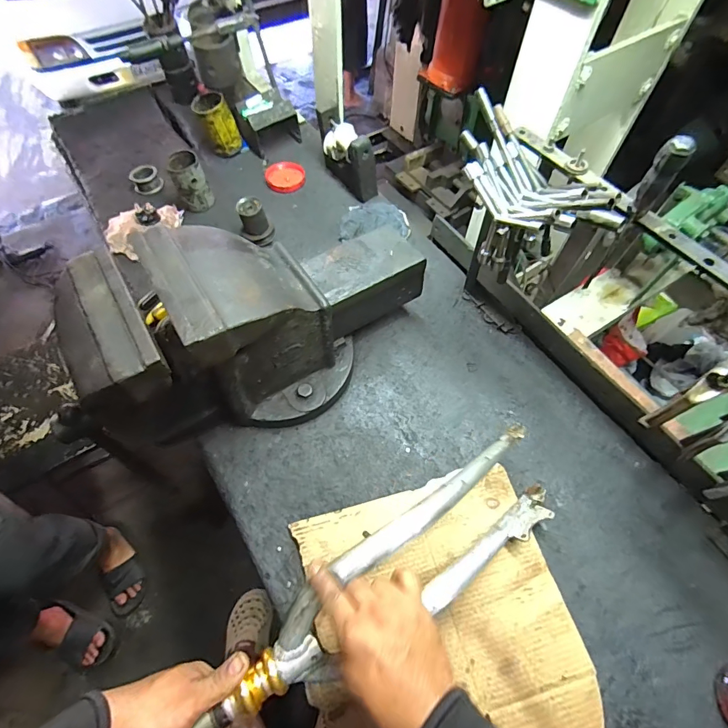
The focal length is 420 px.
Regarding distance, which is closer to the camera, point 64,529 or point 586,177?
point 586,177

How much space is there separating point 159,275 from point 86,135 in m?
0.909

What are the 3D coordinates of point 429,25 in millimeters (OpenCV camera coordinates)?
(147, -760, 944)

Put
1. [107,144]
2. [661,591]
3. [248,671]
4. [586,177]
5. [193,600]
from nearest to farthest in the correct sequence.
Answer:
[248,671] → [586,177] → [661,591] → [107,144] → [193,600]

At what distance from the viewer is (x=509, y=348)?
0.761 m

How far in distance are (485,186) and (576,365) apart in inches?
14.16

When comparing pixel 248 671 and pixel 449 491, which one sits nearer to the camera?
pixel 248 671

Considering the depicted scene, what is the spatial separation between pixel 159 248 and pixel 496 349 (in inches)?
22.16

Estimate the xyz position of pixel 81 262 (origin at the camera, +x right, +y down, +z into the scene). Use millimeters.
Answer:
(-335, -121, 493)

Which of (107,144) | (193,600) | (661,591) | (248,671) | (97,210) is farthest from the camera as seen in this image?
(193,600)

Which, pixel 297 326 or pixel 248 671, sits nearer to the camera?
pixel 248 671

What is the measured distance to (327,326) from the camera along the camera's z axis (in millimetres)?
595

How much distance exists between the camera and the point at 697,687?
0.497m

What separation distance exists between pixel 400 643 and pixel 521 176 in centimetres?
53.9

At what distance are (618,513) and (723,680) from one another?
0.202 m

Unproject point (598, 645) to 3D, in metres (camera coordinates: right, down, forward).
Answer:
(0.295, 0.354, 0.521)

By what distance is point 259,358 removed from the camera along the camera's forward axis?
1.858ft

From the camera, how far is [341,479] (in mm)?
635

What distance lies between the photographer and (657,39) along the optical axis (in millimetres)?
709

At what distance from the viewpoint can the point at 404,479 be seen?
0.632 metres

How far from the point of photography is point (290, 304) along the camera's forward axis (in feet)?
1.734

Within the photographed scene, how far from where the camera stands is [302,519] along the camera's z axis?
1.969 feet

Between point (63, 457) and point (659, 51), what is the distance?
1.459 m
